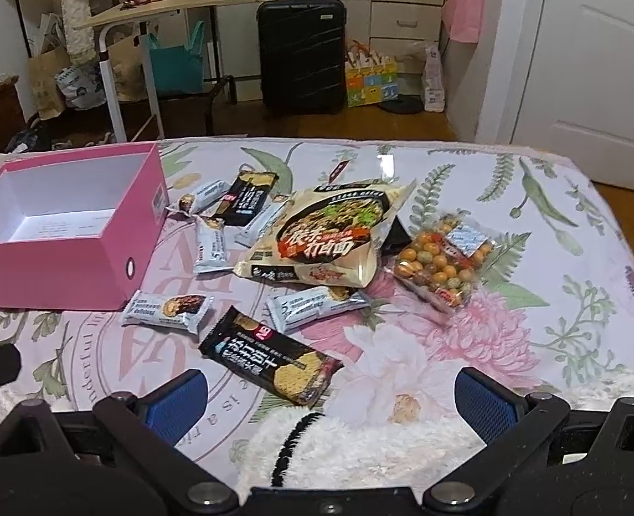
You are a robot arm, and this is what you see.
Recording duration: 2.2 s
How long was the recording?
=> The recording lasted 2.2 s.
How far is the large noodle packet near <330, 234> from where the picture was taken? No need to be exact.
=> The large noodle packet near <330, 234> has a depth from the camera of 0.42 meters.
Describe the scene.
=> Packaged snacks and an open pink box lie on a floral cloth, with gripper parts and fluffy white fabric in the foreground. Behind them are a black suitcase, some bags, a table and drawers on a wooden floor. A white door is at the right.
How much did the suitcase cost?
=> Can't tell from the photo.
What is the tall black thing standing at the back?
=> A suitcase.
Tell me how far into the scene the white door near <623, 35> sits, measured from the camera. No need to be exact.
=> In camera coordinates, the white door near <623, 35> has a depth of 1.02 meters.
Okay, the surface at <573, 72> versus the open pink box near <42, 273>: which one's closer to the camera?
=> Depth-wise, of the surface at <573, 72> and the open pink box near <42, 273>, the nearer is the open pink box near <42, 273>.
